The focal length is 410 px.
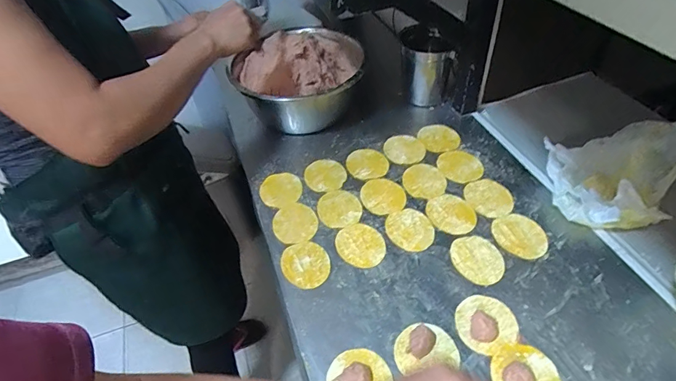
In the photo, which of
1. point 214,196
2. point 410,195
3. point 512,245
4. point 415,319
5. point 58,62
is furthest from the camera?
point 214,196

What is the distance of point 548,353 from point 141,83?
24.25 inches

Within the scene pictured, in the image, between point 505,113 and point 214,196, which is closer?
point 505,113

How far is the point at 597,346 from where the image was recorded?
0.515 meters

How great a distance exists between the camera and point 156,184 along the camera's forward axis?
692mm

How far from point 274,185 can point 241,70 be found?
0.918ft

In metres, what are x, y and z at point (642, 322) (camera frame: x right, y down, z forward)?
(0.396, 0.172, 0.529)

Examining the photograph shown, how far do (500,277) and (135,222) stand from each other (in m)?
0.579

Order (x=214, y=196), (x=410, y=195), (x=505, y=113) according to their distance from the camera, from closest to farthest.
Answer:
1. (x=410, y=195)
2. (x=505, y=113)
3. (x=214, y=196)

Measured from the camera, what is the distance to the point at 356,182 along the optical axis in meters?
0.740

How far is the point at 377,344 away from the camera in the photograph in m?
0.538

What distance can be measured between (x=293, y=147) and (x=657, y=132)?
621 millimetres

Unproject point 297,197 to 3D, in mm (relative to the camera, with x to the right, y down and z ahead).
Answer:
(-73, 13, 721)

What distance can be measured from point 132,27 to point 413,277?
0.718 meters

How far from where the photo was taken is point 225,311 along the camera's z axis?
86.7cm

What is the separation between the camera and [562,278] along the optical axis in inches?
22.82

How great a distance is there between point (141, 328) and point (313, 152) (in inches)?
19.49

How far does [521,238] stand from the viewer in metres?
0.631

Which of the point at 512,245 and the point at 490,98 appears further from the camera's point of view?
the point at 490,98

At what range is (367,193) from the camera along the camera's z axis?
2.352ft

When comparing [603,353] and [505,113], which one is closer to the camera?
[603,353]

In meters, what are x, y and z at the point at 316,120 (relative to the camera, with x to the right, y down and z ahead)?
(-0.042, -0.139, 0.809)

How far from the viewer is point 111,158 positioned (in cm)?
52.0
